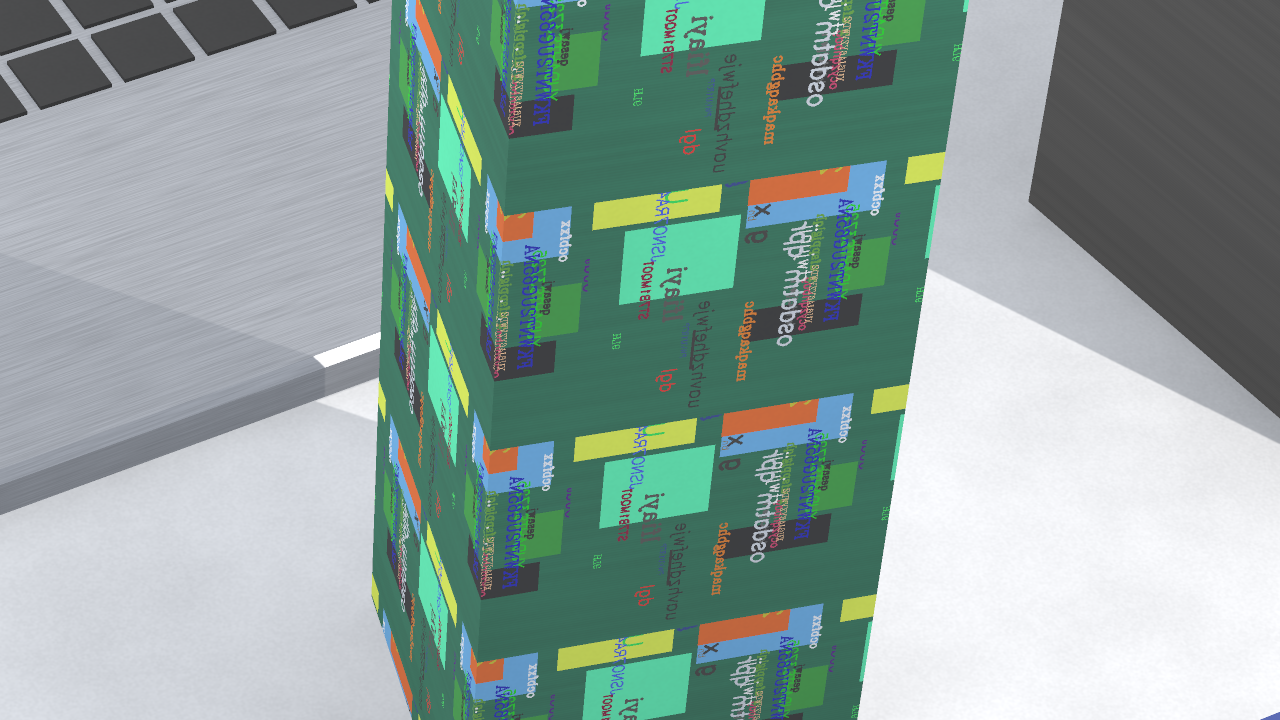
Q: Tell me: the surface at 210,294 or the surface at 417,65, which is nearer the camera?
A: the surface at 417,65
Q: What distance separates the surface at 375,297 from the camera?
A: 33.1 in
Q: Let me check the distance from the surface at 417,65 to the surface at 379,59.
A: 8.1 in
